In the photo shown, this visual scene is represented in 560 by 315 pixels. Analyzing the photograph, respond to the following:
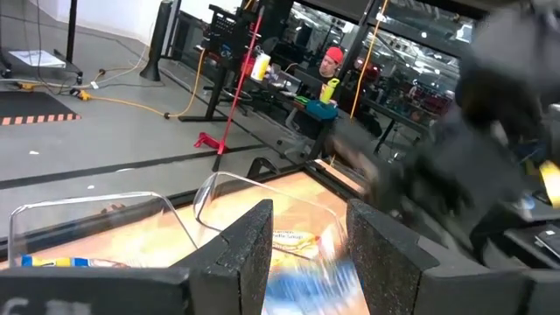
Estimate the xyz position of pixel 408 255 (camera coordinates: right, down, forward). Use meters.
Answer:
(0.028, 0.021, 0.063)

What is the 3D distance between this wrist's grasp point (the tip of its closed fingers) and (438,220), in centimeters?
16.5

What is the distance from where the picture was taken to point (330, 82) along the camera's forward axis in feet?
8.160

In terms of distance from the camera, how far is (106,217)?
0.355 m

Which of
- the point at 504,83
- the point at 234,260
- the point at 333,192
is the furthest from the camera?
the point at 333,192

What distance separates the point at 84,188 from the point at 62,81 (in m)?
1.476

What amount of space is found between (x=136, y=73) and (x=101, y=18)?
3.412ft

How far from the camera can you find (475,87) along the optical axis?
20.5 centimetres

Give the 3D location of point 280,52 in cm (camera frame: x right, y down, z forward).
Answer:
(-3.0, -138.3, 361.9)

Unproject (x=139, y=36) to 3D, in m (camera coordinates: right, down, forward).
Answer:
(-2.075, -1.794, 4.069)

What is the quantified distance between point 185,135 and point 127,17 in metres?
2.474

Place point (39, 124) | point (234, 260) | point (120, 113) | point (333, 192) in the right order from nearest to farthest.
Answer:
1. point (234, 260)
2. point (333, 192)
3. point (39, 124)
4. point (120, 113)

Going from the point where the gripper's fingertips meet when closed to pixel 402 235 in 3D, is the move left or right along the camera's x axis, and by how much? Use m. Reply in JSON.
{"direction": "right", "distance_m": 0.021}

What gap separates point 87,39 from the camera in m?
3.808

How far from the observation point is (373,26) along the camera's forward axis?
3.185 metres

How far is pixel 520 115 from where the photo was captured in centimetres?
20.0

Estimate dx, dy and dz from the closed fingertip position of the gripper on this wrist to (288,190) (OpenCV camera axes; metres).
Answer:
(0.005, 0.061, 0.641)

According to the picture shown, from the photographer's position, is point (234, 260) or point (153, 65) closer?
point (234, 260)

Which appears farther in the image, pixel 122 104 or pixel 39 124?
pixel 122 104

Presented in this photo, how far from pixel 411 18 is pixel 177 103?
275.3cm

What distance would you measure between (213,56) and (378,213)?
2616 millimetres

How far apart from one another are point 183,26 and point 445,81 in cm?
339.3

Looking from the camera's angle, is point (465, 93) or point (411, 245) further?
point (465, 93)

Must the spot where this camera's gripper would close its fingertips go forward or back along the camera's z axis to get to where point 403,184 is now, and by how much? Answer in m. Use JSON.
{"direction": "forward", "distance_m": 0.125}

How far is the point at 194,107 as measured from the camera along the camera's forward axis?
3300mm

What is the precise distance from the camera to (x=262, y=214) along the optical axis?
0.089 m

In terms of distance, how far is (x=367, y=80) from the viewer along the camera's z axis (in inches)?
133.07
